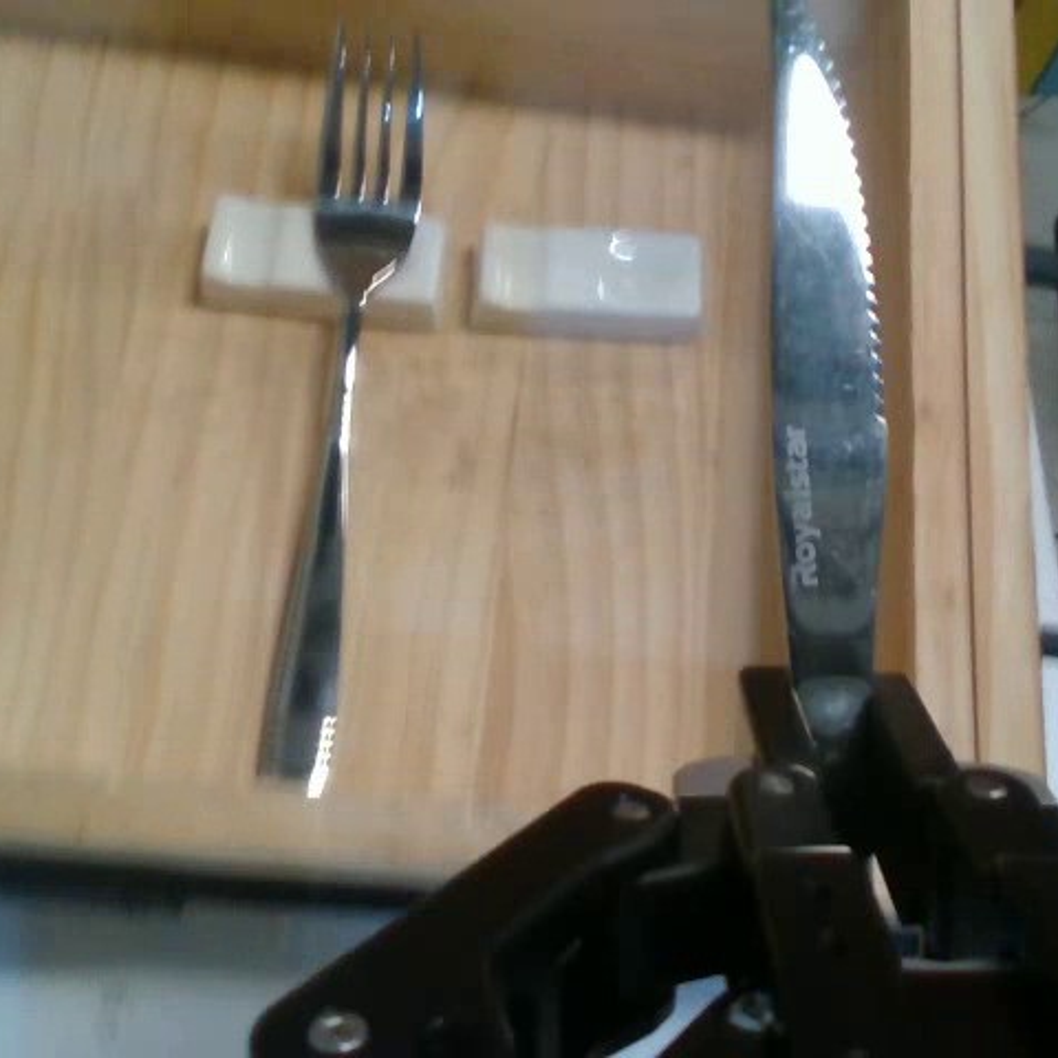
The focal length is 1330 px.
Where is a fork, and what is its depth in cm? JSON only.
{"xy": [333, 510], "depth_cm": 41.1}
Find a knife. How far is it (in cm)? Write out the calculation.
Location: (829, 422)
Opposite edges: (771, 344), (877, 341)
Apparent size = √((877 - 771)² + (344 - 341)²) = 106 px
Actual size ≈ 1.4 cm
Depth = focal length × actual size / apparent size = 1330 × 1.4 / 106 = 17.6 cm
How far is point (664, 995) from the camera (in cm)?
13.7
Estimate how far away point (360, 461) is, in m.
0.419
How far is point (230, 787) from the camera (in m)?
0.289
